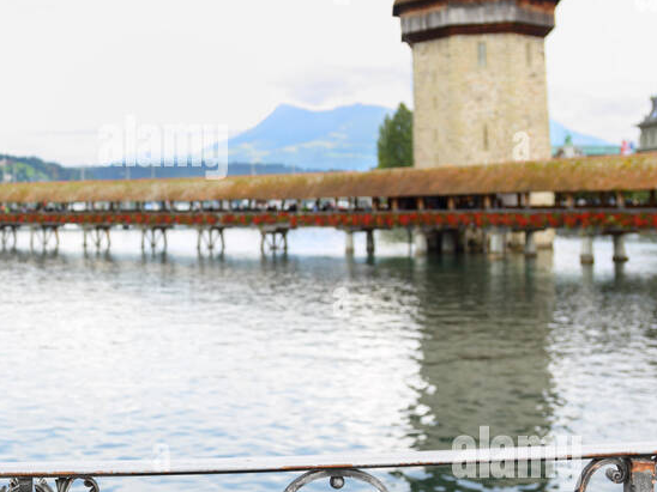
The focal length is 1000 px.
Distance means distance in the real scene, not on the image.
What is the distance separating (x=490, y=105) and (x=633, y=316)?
30.8 metres

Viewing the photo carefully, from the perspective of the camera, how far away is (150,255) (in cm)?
5817

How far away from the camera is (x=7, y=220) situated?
5931 centimetres

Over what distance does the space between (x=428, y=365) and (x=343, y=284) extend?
18511 mm

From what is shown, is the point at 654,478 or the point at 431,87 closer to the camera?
the point at 654,478

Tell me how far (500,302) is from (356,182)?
23.9 meters

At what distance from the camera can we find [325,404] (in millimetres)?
14673

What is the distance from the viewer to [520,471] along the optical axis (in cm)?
1166

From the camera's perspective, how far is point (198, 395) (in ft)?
49.8

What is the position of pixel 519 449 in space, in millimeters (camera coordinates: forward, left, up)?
(2452, -432, -471)

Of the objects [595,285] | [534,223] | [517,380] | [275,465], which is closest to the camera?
[275,465]

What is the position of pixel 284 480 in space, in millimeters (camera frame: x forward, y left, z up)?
(11547, 523, -2664)

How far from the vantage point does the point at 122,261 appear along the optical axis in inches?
2064

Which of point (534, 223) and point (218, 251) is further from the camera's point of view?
point (218, 251)

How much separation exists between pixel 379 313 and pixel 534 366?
8741 mm

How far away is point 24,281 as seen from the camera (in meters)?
38.3

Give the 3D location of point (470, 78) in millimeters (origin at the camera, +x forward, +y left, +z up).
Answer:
(55635, -7490, 9107)

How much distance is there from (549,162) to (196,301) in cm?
2119

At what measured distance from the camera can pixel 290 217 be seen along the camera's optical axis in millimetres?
53468

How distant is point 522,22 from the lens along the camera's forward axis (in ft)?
183

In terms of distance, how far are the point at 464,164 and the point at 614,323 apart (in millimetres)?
29129

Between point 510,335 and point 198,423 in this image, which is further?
point 510,335

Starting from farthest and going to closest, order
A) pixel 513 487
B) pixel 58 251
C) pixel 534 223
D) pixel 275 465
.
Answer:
1. pixel 58 251
2. pixel 534 223
3. pixel 513 487
4. pixel 275 465
